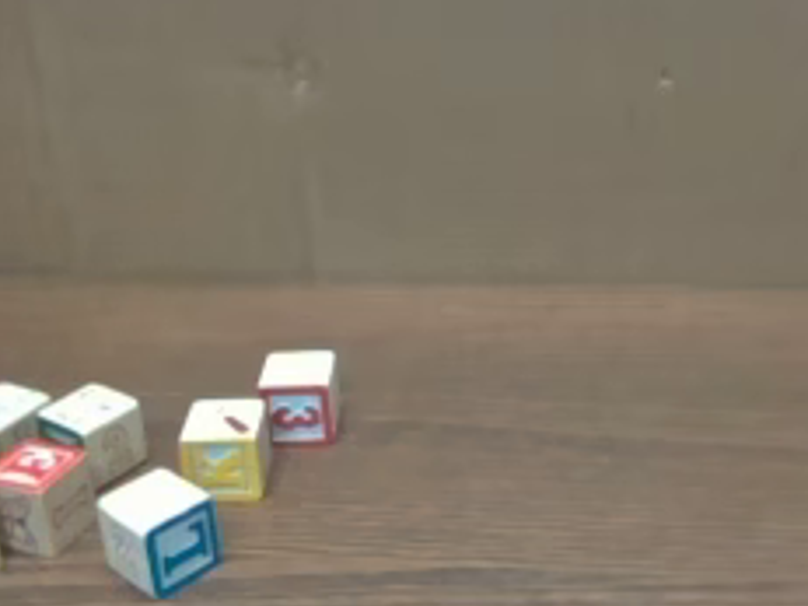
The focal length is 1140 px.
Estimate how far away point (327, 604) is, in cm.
39.5
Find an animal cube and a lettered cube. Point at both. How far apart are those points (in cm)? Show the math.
Animal cube: at (155, 513), depth ≈ 39.6 cm
Lettered cube: at (225, 425), depth ≈ 44.9 cm
Gap across the image ≈ 3.0 cm
Depth gap = 44.9 - 39.6 = 5.3 cm
Total distance = √(gap across the image² + depth gap²) = √(3.0² + 5.3²) = 6.1 cm
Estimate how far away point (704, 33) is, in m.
0.56
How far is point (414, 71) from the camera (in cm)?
58.9
